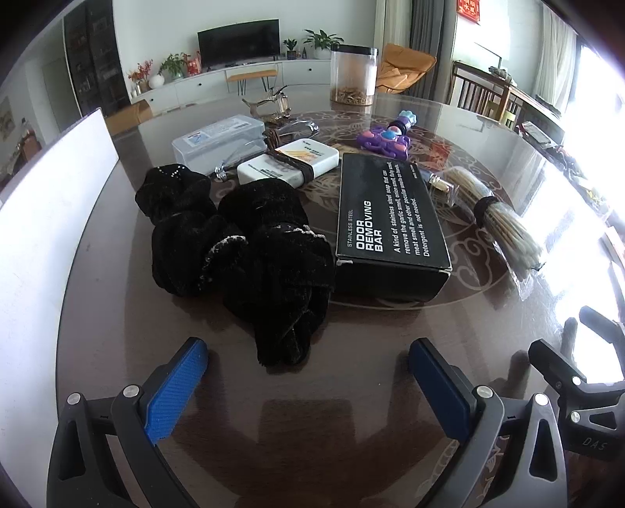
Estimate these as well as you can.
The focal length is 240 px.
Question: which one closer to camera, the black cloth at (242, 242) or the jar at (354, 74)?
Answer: black cloth

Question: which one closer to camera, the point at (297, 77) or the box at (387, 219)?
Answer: box at (387, 219)

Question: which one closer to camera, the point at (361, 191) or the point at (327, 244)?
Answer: point at (327, 244)

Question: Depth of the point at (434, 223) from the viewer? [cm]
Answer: 12.2

